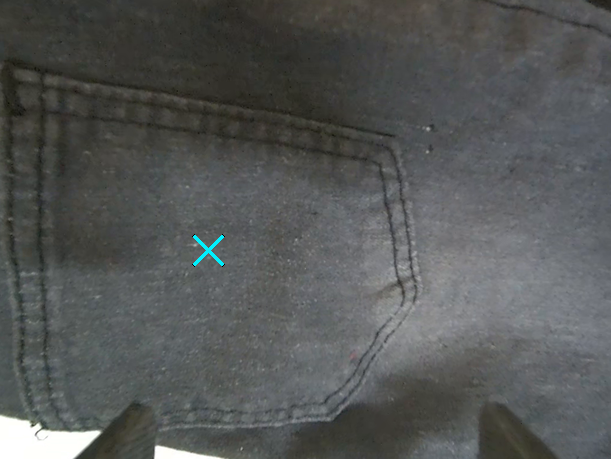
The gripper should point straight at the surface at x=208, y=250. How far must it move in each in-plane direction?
left: 0.035m and up: 0.017m
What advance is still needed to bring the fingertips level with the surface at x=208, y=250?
0.049m
